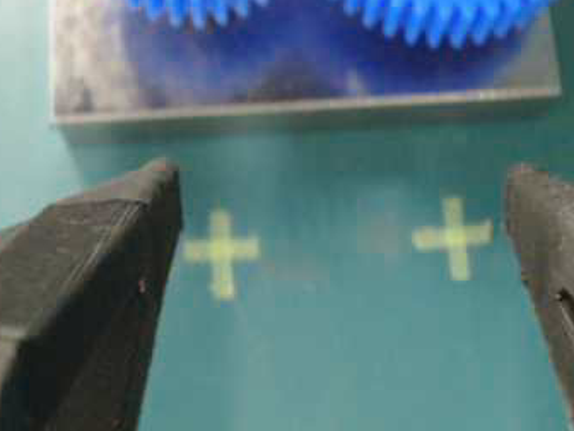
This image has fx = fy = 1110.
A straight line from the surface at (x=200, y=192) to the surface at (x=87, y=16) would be 6 cm long.
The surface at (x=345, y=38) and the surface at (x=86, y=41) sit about 8 cm from each other.
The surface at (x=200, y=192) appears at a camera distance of 33 cm.
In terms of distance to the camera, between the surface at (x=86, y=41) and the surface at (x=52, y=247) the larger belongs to the surface at (x=86, y=41).
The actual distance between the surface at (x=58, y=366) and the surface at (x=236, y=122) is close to 23 cm.
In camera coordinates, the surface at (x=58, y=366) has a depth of 10 cm.
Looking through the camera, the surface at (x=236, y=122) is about 33 cm away.
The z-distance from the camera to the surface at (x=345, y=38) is 32 cm.
